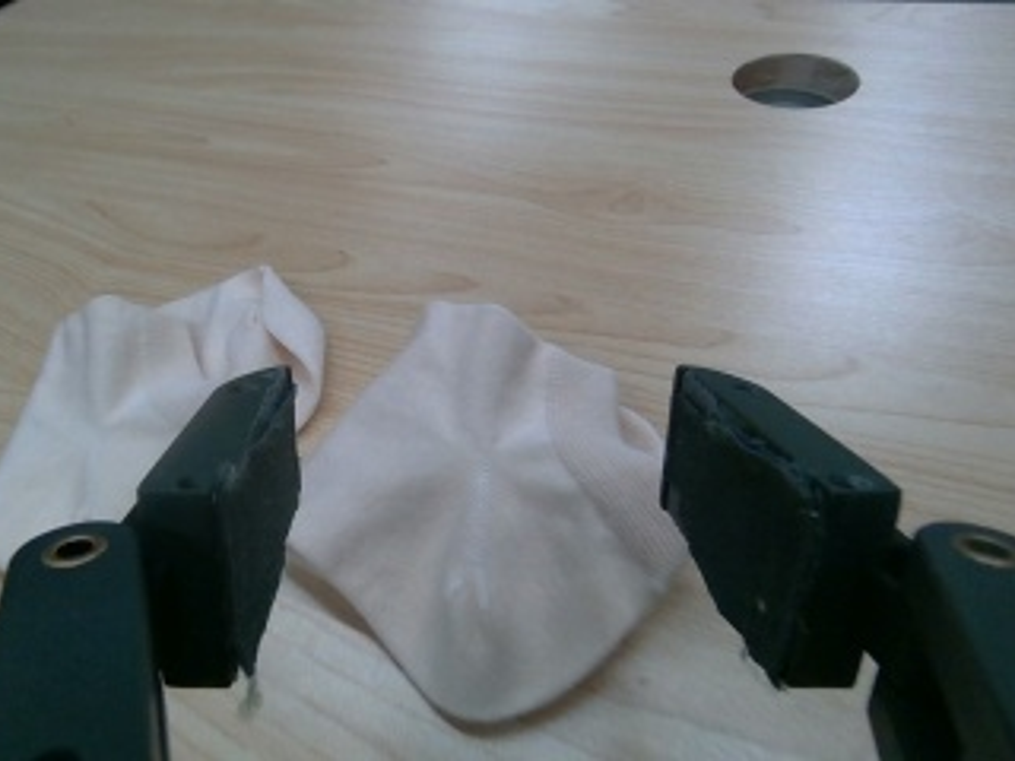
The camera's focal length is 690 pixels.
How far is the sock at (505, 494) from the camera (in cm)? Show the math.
Actual span ~ 8.7 cm
Endpoints: (372, 628), (614, 386)
Apparent span = sqrt((614 - 372)**2 + (628 - 386)**2) = 342 px
Depth = focal length * actual span / apparent span = 690 * 8.7 / 342 = 17.6 cm
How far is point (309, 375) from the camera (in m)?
0.21
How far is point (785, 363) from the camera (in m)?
0.20
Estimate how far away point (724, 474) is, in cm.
8.4
